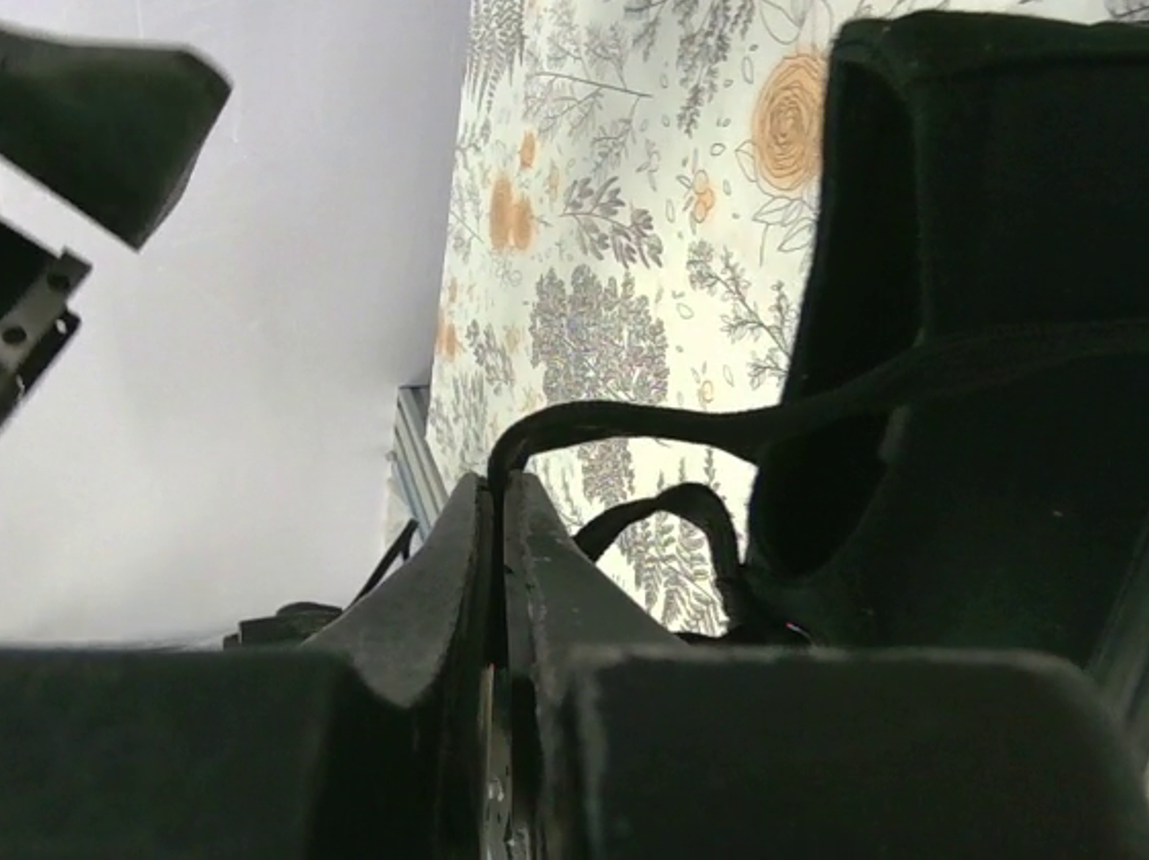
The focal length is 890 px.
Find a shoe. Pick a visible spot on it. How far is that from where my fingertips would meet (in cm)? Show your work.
Where the fingertips would meet: at (501, 487), depth ~ 14.9 cm
Shoe: at (1092, 224), depth ~ 12.1 cm
Forward = object depth - fingertip depth = 12.1 - 14.9 = -2.8 cm
Right of the fingertips ~ 8.2 cm
Down from the fingertips ~ -4.0 cm
Total distance = sqrt(forward**2 + right**2 + down**2) = sqrt((-2.8)**2 + 8.2**2 + (-4.0)**2) = 9.5 cm
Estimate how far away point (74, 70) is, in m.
0.190
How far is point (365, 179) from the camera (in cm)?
70.6
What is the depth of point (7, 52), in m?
0.199
